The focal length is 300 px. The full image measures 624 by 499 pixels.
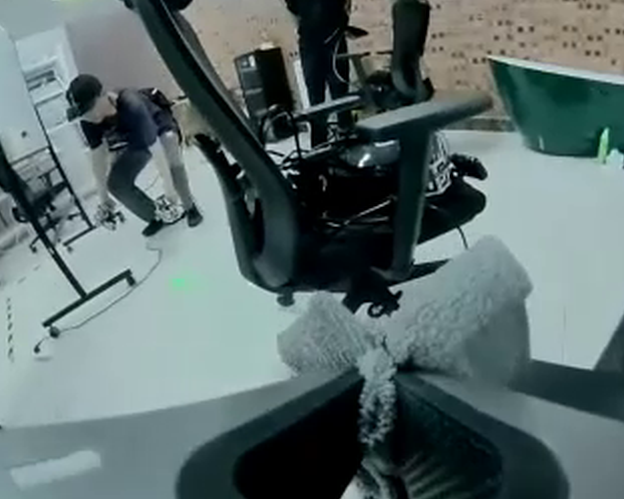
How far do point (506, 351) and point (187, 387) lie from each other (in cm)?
116.7

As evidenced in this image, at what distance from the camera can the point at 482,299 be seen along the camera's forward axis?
95mm

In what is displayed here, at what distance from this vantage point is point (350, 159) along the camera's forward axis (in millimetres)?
777

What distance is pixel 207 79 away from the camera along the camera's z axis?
0.383 m

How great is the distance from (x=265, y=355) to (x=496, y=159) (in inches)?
74.37

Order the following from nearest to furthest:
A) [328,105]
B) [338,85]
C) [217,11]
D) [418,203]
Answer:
[418,203] → [328,105] → [338,85] → [217,11]

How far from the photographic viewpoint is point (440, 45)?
2.090 m

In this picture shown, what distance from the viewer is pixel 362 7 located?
2281 millimetres

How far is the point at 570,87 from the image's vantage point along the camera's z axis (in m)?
1.251

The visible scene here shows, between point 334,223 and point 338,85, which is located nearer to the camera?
point 334,223

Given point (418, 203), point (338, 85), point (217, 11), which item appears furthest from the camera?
point (217, 11)

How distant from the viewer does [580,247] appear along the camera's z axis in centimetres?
95.4

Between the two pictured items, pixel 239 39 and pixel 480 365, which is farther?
pixel 239 39

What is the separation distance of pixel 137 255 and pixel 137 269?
0.614 feet

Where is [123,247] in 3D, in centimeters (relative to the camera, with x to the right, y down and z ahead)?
(-135.5, 0.4, 210.6)

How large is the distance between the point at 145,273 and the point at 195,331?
2.334 ft

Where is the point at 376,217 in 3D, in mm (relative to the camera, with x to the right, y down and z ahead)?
(128, -64, 600)

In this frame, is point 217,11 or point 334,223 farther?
point 217,11

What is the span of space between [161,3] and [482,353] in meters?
0.467

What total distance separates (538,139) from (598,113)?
45.9 cm

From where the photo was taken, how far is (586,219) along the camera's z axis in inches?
41.70

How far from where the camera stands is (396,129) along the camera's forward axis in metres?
0.403

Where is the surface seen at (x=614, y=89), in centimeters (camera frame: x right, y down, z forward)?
(178.3, -96.5, 109.6)
